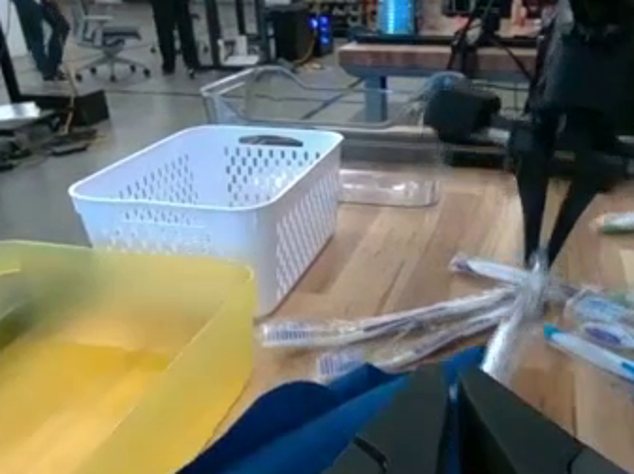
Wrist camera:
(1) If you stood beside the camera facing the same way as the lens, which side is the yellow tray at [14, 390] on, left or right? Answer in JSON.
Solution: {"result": "left"}
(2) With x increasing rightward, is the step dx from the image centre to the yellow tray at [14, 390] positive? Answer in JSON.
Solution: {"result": "no"}
